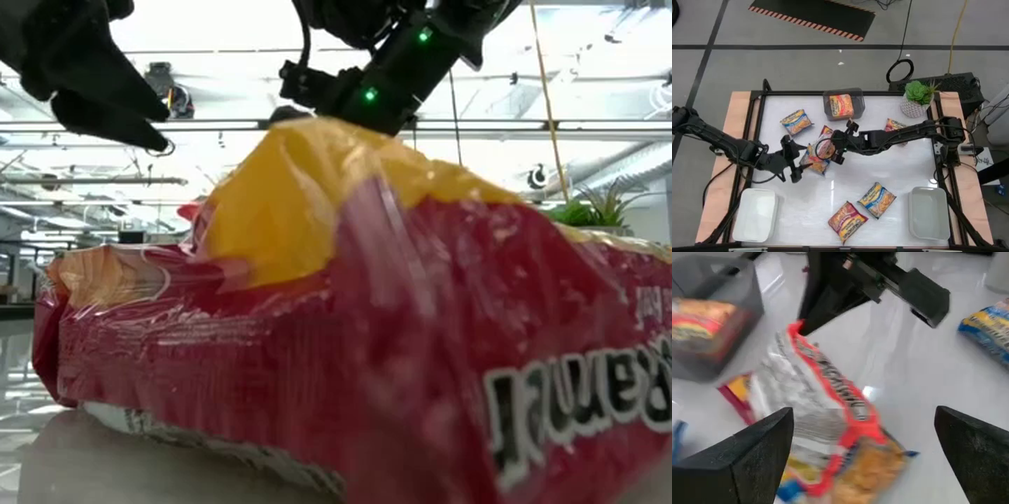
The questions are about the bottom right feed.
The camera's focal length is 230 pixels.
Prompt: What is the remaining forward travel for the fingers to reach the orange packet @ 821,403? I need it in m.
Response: Roughly 0.052 meters.

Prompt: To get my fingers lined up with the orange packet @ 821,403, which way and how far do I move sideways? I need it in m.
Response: Left by 0.027 meters.

